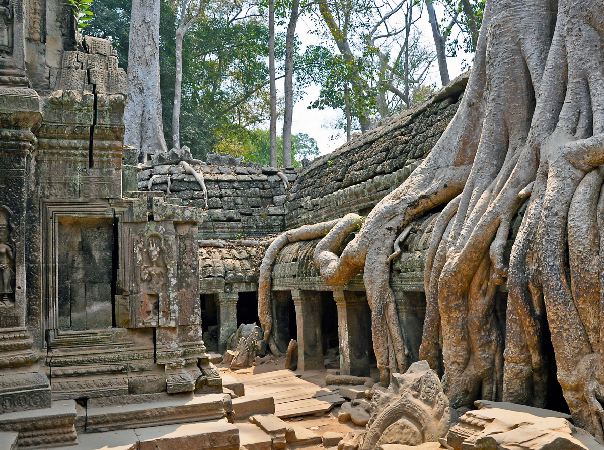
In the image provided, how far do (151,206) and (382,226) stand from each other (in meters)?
2.88

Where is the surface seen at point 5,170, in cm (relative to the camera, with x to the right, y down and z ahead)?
(-216, -40, 390)

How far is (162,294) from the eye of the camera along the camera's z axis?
4.46 m

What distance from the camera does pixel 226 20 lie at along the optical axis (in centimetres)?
2272

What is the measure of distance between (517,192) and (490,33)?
2.00 m

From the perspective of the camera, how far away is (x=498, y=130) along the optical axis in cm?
545

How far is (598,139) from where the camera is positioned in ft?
13.3

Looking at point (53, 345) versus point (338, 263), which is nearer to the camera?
point (53, 345)

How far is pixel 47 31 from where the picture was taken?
14.7 feet

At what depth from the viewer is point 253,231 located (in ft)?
41.4

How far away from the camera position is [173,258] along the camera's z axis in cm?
453

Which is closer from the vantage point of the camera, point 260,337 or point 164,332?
point 164,332

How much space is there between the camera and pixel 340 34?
16.2m

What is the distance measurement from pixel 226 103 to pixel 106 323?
67.8ft

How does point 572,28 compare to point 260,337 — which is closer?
point 572,28

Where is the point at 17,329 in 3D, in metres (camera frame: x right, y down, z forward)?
(-2.05, 0.75, 3.87)

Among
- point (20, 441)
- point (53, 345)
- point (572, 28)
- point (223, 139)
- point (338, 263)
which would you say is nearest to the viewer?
point (20, 441)

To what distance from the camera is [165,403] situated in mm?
4180

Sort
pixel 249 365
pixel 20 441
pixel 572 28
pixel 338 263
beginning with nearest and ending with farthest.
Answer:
pixel 20 441 → pixel 572 28 → pixel 338 263 → pixel 249 365

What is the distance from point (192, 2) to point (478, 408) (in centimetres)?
2123

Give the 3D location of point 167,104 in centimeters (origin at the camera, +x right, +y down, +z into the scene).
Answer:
(-494, -445, 1970)

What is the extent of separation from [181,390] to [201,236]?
802 centimetres

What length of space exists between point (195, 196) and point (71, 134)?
26.3 feet
